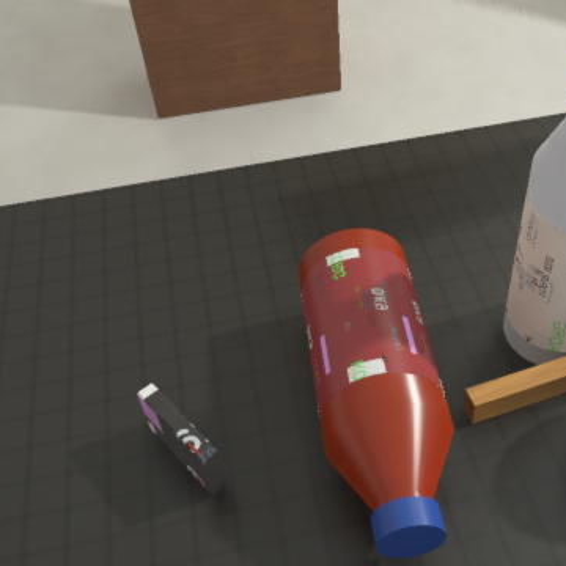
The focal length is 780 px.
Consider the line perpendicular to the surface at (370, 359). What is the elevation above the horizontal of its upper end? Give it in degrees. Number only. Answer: 82
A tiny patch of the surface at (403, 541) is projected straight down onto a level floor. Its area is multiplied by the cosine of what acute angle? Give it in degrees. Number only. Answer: 90
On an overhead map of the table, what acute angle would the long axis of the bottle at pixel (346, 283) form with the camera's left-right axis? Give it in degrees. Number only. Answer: 85
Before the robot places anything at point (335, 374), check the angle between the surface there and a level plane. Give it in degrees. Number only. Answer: 44
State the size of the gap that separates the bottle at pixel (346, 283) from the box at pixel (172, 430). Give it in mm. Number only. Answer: 49
